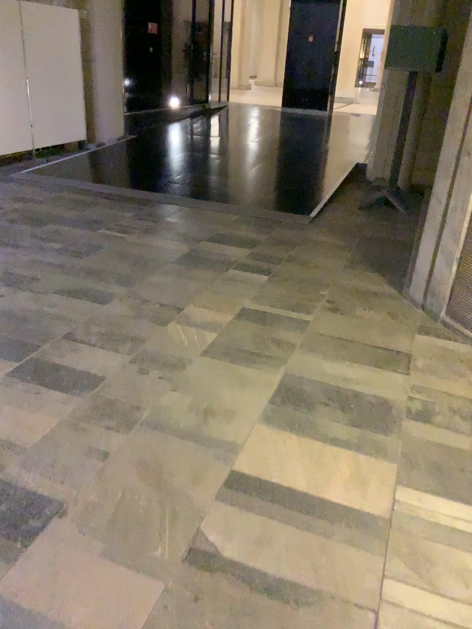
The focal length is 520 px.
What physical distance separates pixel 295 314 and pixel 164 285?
0.92m

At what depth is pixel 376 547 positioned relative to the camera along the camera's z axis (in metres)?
1.72

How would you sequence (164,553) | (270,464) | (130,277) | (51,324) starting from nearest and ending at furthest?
(164,553) → (270,464) → (51,324) → (130,277)

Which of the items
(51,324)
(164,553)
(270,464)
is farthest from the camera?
(51,324)

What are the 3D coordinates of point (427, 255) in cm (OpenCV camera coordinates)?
(123, -33, 333)

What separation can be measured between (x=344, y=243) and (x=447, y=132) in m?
1.68

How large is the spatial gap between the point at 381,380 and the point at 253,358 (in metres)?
0.66

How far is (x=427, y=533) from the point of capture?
178cm

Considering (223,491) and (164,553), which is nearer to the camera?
(164,553)

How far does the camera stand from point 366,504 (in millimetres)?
1891

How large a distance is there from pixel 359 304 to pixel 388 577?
6.88ft

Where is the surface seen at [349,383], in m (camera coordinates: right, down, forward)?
(0.57, 0.38, 2.61)

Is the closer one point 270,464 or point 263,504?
point 263,504

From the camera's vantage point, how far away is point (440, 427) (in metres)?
2.33

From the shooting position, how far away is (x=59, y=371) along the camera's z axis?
8.36 ft

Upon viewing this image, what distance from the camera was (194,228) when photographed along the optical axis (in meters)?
4.83

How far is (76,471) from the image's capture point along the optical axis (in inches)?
76.4

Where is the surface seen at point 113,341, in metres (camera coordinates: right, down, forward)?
(-0.66, 0.18, 2.84)

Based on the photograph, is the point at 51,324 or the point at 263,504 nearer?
the point at 263,504

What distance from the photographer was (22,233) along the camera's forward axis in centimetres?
443

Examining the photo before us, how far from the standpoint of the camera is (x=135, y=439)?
213 cm

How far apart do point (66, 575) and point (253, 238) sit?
345cm

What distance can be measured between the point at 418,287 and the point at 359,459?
165 cm
